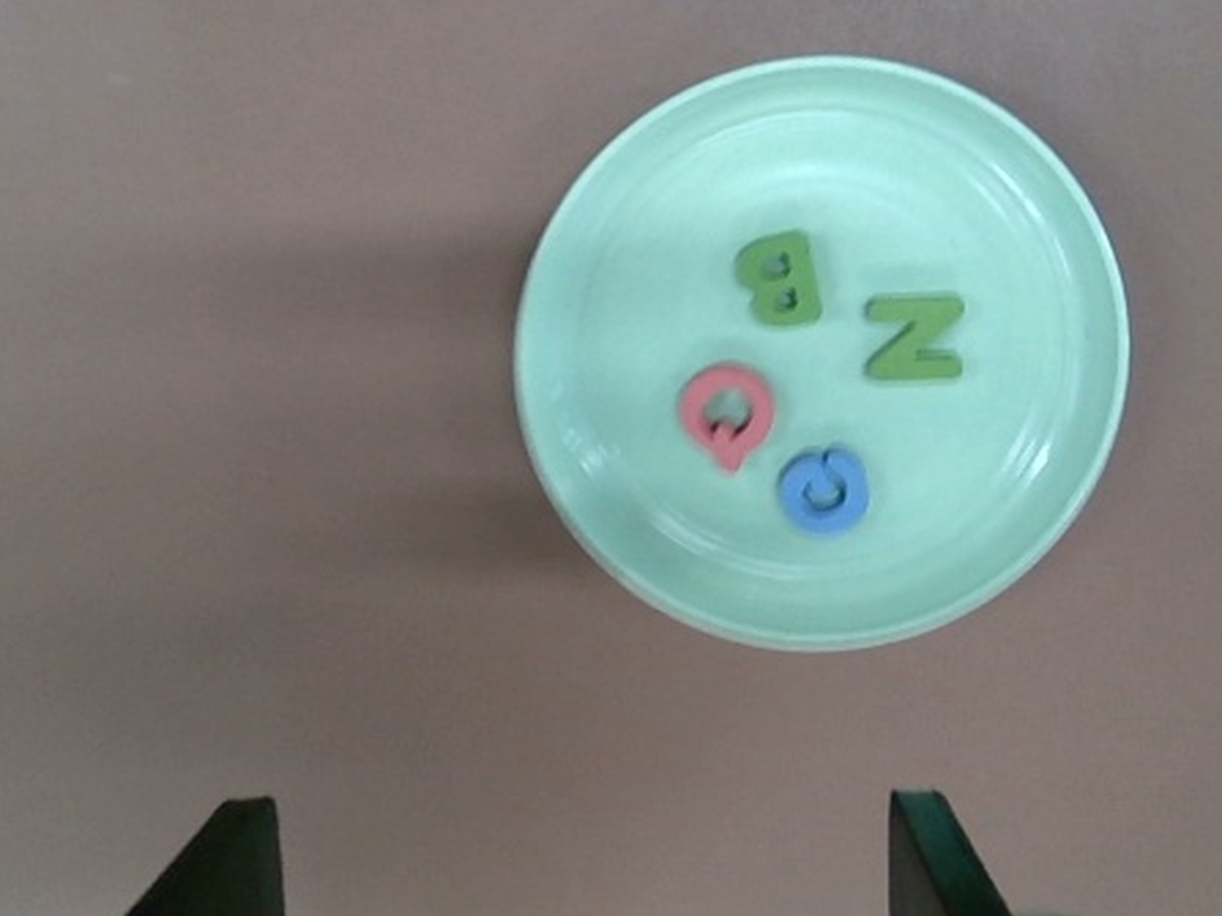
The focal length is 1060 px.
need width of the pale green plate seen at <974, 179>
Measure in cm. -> Approx. 19.6 cm.
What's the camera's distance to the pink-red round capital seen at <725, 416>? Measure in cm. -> Approx. 36.8 cm.
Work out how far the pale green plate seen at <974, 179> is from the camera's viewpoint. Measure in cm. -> Approx. 33.6 cm.
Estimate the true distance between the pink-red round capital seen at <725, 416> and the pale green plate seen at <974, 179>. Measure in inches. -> Approx. 4.4 in.
